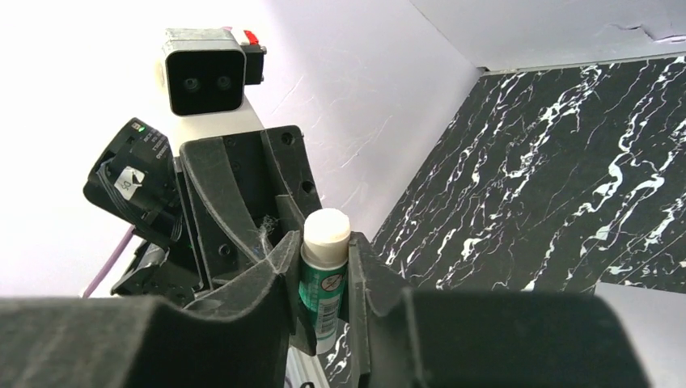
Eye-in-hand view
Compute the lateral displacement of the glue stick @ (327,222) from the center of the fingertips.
0.2 cm right
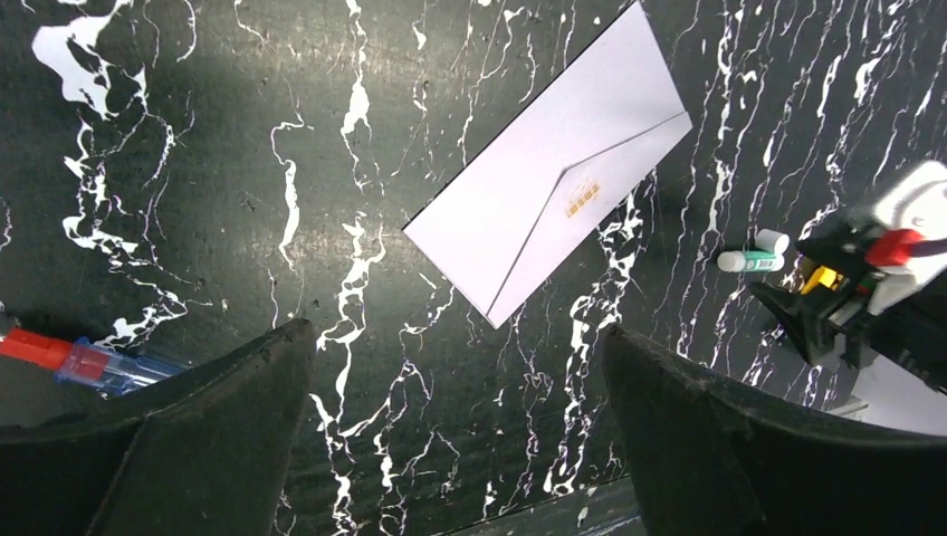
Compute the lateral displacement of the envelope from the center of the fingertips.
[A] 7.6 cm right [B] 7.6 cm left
[A]
